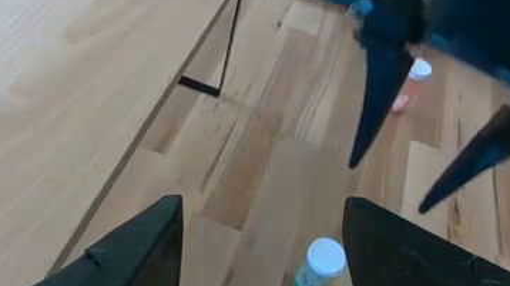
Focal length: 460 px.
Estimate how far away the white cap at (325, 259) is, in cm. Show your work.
True size: about 2.7 cm
Edge pixels: (318, 274), (334, 241)
Size in pixels = sqrt((334 - 318)^2 + (274 - 241)^2) = 37 px
Depth = focal length * true size / size in pixels = 460 * 2.7 / 37 = 33.6 cm
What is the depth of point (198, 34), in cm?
31.7
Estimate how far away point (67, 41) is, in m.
0.294
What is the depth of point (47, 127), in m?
0.253
